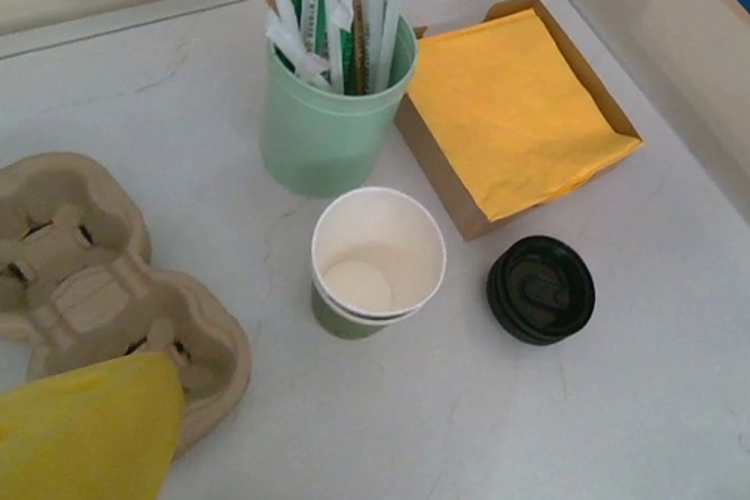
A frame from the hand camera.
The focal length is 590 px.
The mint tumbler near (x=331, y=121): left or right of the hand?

Easy: left.

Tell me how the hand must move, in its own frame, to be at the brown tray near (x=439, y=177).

The fingertips will meet the brown tray near (x=439, y=177) after a gripper-frame move of 2.5 centimeters to the left, 17.3 centimeters down and 41.2 centimeters forward.

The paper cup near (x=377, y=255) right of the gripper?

No.

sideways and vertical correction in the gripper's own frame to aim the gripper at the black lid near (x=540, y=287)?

The in-plane displacement from the gripper axis to the black lid near (x=540, y=287) amounts to 6.4 centimeters to the right and 24.5 centimeters down.

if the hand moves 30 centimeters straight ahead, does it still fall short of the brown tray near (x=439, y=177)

Yes.

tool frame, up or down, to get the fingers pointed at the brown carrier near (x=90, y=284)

Move down.

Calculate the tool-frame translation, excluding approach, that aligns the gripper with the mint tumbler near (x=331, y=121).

The gripper should go 9.6 centimeters to the left and 7.9 centimeters down.

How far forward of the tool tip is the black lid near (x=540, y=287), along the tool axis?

That'd be 34.4 centimeters.

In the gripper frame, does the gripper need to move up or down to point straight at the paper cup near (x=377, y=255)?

To aim directly at the paper cup near (x=377, y=255), the end effector must shift, in its own frame, down.

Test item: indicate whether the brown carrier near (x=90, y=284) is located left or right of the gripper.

Easy: left.

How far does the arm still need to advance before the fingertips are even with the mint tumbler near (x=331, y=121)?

31.5 centimeters.

